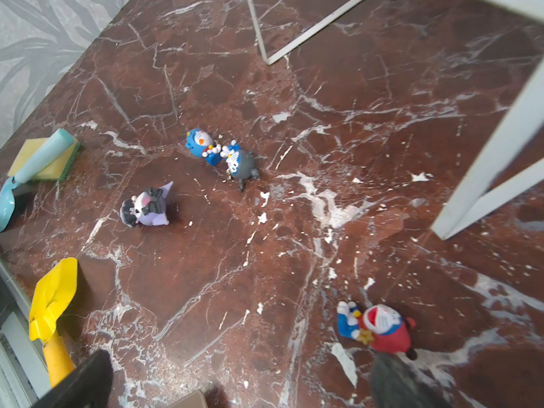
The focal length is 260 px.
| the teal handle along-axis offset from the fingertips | 33 centimeters |
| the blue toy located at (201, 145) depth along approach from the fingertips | 25 centimeters |
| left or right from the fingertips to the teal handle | Left |
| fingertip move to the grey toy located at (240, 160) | 1 centimeter to the right, 1 centimeter up and 20 centimeters forward |
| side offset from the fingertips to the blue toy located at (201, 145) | 4 centimeters to the left |
